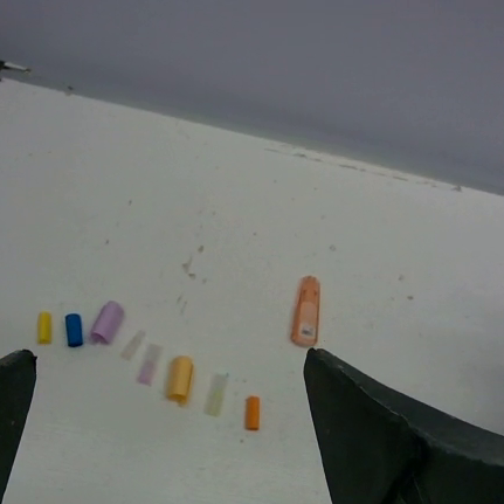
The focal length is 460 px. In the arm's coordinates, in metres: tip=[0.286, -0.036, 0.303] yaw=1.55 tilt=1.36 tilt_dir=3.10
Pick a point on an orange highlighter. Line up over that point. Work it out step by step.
Orange highlighter: pixel (304, 333)
Spot straight below the gripper: (147, 474)
Offset right in the image ≈ 0.157 m
Offset up in the image ≈ 0.141 m
Image right, in the arm's axes = (cos(yaw), sin(yaw)) = (cos(1.55), sin(1.55)) = (0.021, 1.000)
Image up, in the arm's axes = (-sin(yaw), cos(yaw)) = (-1.000, 0.021)
Move = offset right · image right + offset up · image up = 0.157 · (0.021, 1.000) + 0.141 · (-1.000, 0.021) = (-0.138, 0.160) m
Target = tip + move = (0.286, -0.036) + (-0.138, 0.160) = (0.148, 0.124) m
Length of the move = √((-0.138)² + 0.160²) = 0.211 m
Lined up to begin with (within 0.02 m)? 0.211 ≥ 0.02, so no
